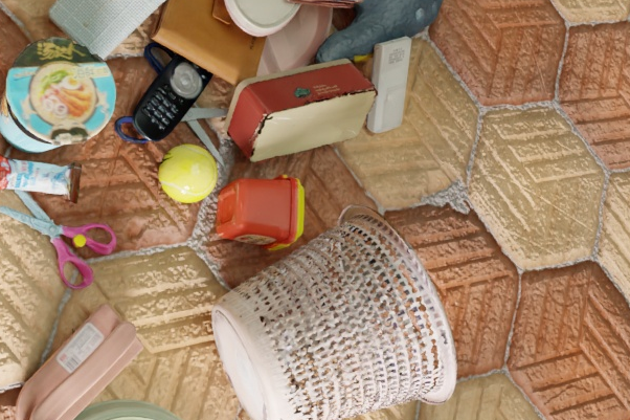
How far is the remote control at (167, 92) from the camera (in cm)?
108.9
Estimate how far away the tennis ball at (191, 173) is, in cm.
106.5
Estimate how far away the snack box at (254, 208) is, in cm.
107.9
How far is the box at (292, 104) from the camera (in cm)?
111.7
